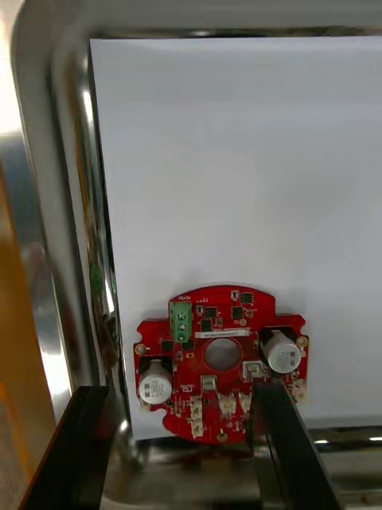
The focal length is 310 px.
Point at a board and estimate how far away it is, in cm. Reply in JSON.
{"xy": [219, 362], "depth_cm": 16.4}
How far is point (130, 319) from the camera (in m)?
0.160
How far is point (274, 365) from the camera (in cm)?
14.6
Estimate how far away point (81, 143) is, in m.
0.129
